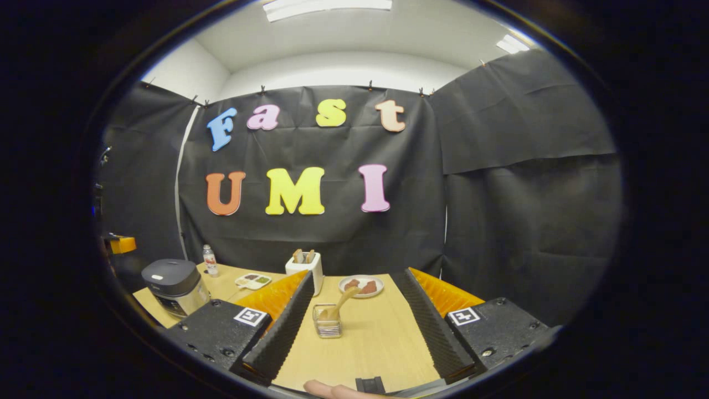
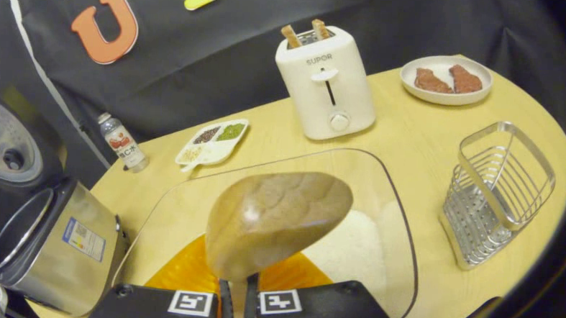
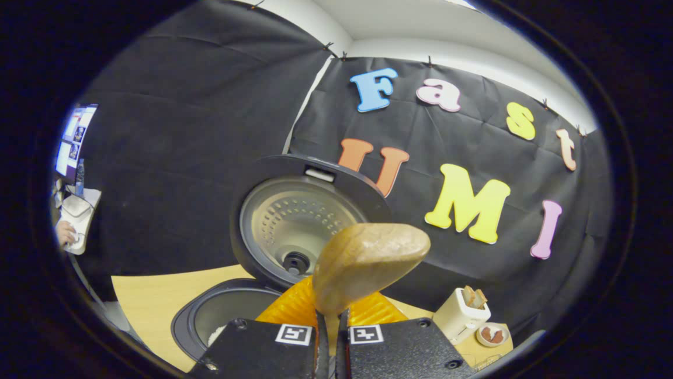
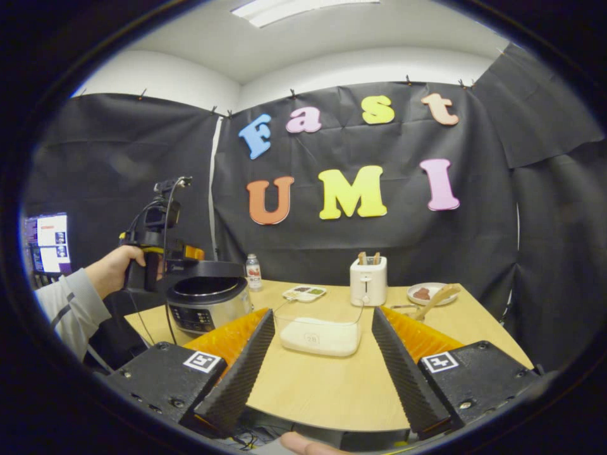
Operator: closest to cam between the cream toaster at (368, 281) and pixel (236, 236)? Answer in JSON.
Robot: {"value": "cream toaster at (368, 281)"}
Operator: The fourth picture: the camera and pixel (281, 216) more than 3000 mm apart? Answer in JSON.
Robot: {"value": false}
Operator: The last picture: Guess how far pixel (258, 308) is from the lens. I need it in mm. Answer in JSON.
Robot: {"value_mm": 712}
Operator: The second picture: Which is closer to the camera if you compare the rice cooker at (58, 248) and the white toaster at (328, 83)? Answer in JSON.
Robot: {"value": "rice cooker"}
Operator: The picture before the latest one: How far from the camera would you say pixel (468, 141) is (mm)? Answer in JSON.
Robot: {"value_mm": 693}
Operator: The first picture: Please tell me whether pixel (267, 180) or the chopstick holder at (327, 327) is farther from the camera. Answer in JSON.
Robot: {"value": "pixel (267, 180)"}
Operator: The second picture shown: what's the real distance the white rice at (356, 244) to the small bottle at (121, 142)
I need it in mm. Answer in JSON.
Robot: {"value_mm": 580}
